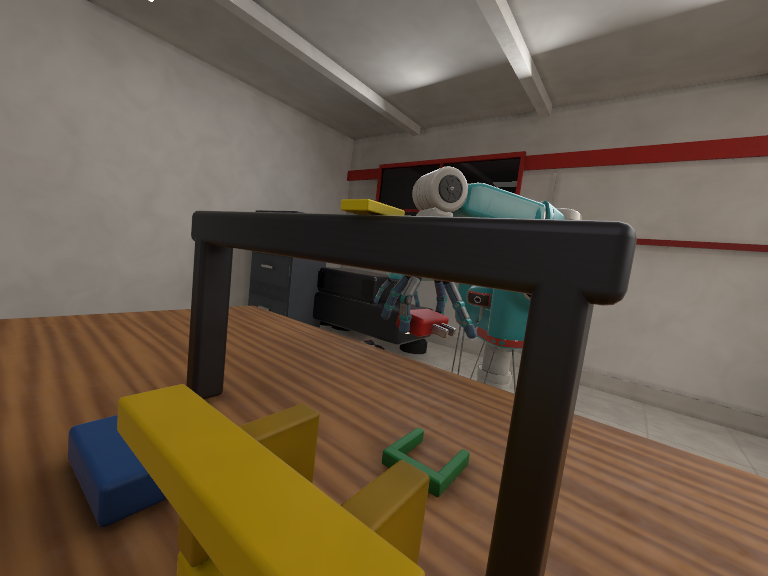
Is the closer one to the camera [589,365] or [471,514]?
[471,514]

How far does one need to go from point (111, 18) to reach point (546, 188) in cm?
484.8

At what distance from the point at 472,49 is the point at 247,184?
122.91 inches

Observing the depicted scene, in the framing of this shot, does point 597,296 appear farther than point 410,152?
No

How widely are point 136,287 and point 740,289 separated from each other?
6.030 metres

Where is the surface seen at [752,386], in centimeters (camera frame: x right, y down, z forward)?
(332.4, 88.8, 294.6)

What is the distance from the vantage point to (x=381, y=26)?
2864 millimetres

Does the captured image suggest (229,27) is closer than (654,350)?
Yes

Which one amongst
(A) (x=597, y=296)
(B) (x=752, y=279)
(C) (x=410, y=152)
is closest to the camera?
(A) (x=597, y=296)

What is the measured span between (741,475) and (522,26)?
326.9 cm

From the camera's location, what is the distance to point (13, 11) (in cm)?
266.3

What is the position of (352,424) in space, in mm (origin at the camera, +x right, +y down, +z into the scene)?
(-59, 254, 607)

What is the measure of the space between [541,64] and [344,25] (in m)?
1.881

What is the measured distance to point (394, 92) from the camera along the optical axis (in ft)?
13.083

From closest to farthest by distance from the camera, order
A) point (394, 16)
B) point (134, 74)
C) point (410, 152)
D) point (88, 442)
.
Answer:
point (88, 442)
point (394, 16)
point (134, 74)
point (410, 152)

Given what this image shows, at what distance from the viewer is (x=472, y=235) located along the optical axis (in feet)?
0.917

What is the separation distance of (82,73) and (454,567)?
4544mm

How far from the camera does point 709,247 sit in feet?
10.029

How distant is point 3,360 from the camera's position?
69.8 centimetres

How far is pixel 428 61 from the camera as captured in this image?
3287 millimetres

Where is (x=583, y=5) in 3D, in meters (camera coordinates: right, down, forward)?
(1.462, -2.070, 2.394)

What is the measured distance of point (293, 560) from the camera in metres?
0.143

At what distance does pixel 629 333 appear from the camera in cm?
347.9
